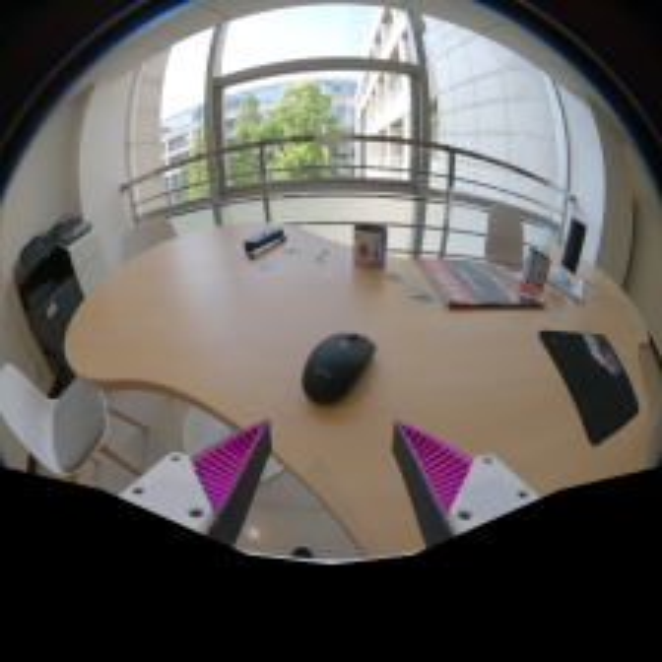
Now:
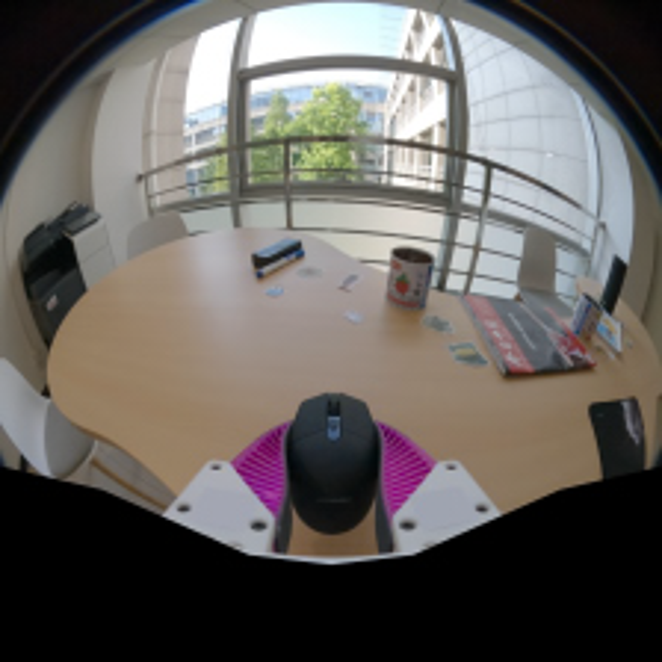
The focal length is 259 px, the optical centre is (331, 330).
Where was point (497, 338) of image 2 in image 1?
[445, 284]
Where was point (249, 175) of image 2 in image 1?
[228, 178]
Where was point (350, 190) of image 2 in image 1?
[323, 185]
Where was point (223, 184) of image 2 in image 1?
[199, 189]
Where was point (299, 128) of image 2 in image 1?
[270, 128]
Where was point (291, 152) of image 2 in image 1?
[265, 153]
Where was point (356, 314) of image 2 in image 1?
[329, 275]
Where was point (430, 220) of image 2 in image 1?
[399, 206]
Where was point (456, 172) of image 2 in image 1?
[422, 161]
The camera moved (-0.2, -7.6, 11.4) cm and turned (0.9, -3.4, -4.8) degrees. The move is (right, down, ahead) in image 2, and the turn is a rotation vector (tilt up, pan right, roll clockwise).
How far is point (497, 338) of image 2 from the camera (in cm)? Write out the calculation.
Match in image 1: (445, 284)
Lens distortion: too large to triangulate
Depth: about 34.5 cm
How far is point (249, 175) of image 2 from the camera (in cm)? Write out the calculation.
Match in image 1: (228, 178)
Lens distortion: too large to triangulate
Depth: about 155.4 cm
